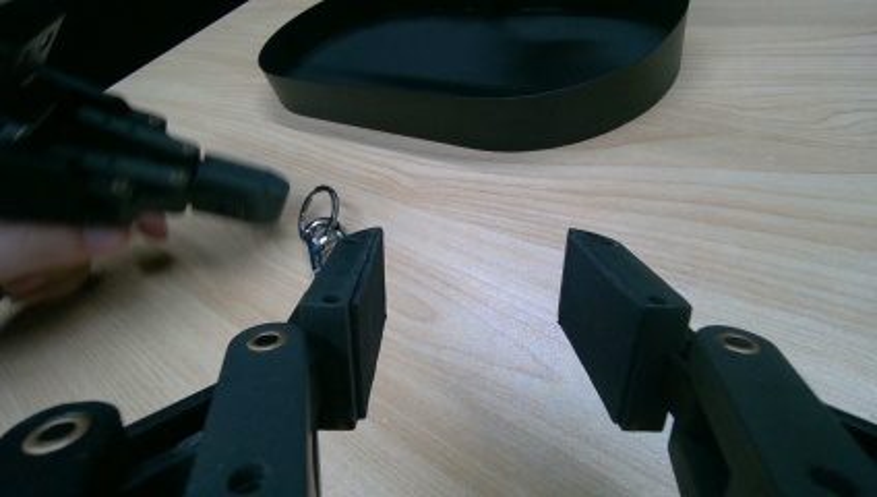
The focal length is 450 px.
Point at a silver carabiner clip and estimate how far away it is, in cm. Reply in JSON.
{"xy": [321, 232], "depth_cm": 21.3}
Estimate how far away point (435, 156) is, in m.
0.24
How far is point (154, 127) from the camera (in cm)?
20.5
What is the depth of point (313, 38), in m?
0.38
